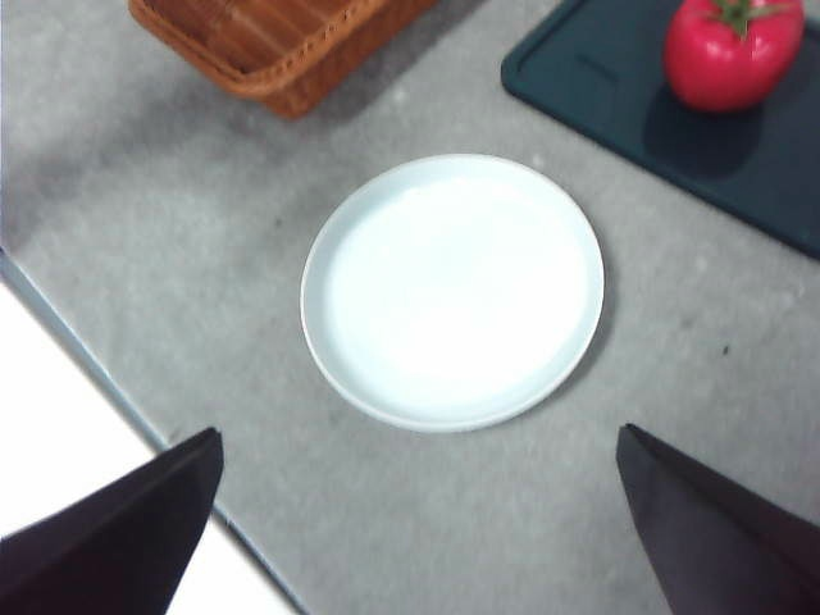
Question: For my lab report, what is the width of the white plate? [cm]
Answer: Roughly 18.5 cm.

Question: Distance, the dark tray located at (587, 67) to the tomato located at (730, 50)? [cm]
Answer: About 10.9 cm.

